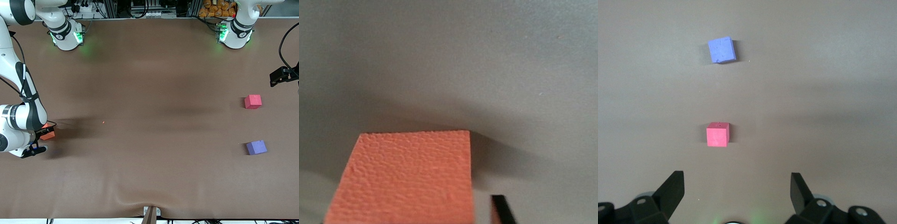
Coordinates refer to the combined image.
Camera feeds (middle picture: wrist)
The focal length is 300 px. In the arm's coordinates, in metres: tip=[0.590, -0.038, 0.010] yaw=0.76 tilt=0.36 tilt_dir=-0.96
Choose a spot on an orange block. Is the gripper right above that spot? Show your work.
Orange block: pixel (402, 182)
Going straight down, the gripper lands at: (426, 186)
Gap right in the picture ≈ -0.006 m
Gap up in the picture ≈ 0.037 m
Picture right, in the arm's axes = (cos(yaw), sin(yaw)) = (cos(0.76), sin(0.76)) = (0.725, 0.689)
Picture up, in the arm's axes = (-sin(yaw), cos(yaw)) = (-0.689, 0.725)
Move = gap right · picture right + gap up · picture up = -0.006 · (0.725, 0.689) + 0.037 · (-0.689, 0.725) = (-0.030, 0.023) m
Target = tip + move = (0.590, -0.038) + (-0.030, 0.023) = (0.560, -0.015) m
Distance to move = √((-0.030)² + 0.023²) = 0.038 m
Lined up (within 0.02 m)? 0.038 ≥ 0.02, so no
